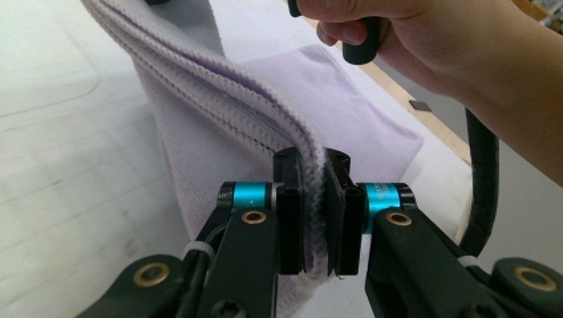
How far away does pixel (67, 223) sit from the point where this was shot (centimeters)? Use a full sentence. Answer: In camera coordinates, pixel (67, 223) has a depth of 14.7 cm.
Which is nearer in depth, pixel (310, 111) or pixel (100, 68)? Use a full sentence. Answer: The nearer to the camera, of pixel (310, 111) and pixel (100, 68), is pixel (100, 68).
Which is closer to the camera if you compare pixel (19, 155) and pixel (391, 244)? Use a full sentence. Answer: Out of pixel (19, 155) and pixel (391, 244), closest to the camera is pixel (391, 244).
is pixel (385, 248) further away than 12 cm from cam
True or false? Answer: false
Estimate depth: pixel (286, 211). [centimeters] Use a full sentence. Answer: The camera is separated from pixel (286, 211) by 7.8 cm.
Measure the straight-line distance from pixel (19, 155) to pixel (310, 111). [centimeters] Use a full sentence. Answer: The estimated distance from pixel (310, 111) to pixel (19, 155) is 23.5 cm.
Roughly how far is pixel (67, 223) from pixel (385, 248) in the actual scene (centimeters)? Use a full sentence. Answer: A string stretched from pixel (67, 223) to pixel (385, 248) would measure 15.8 cm.
